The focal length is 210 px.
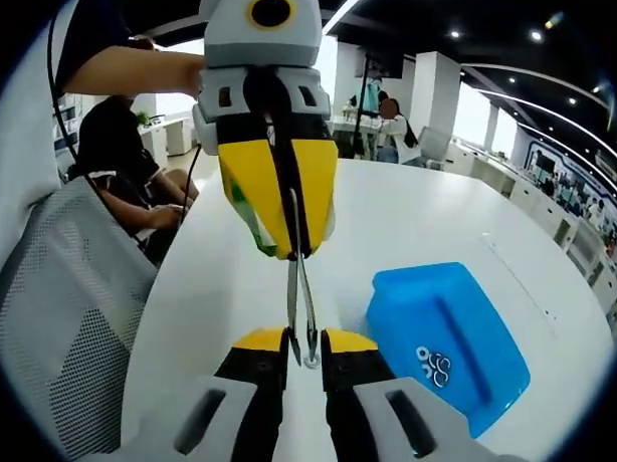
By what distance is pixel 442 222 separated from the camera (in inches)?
14.85

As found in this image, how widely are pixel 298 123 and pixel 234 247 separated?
0.21 meters

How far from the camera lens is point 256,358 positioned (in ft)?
0.24

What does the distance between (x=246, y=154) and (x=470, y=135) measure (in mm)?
5605

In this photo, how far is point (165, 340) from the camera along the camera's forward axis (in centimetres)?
14.7

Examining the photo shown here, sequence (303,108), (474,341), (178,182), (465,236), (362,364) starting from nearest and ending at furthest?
(362,364), (303,108), (474,341), (465,236), (178,182)

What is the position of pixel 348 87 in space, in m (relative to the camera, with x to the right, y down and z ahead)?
(0.775, -2.795, 3.414)

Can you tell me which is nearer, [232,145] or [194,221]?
[232,145]

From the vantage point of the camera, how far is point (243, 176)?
0.08 meters

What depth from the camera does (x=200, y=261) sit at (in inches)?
9.50

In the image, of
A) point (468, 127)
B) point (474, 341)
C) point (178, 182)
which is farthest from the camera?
point (468, 127)

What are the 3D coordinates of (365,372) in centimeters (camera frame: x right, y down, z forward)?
(2.2, 5.3, 6.5)

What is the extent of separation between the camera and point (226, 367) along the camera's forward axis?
6.6 cm

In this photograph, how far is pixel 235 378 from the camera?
0.196 ft

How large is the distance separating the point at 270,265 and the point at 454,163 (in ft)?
11.20

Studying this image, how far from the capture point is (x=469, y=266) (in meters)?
0.27

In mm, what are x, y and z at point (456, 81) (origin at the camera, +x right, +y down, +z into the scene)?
(2919, -2953, 2612)

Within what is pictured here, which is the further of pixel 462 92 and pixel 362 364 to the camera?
pixel 462 92

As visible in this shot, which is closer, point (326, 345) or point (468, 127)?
point (326, 345)

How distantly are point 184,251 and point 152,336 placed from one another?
5.19 inches

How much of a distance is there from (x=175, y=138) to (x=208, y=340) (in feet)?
13.63

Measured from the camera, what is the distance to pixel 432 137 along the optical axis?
1.89 metres

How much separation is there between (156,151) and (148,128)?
0.57 m
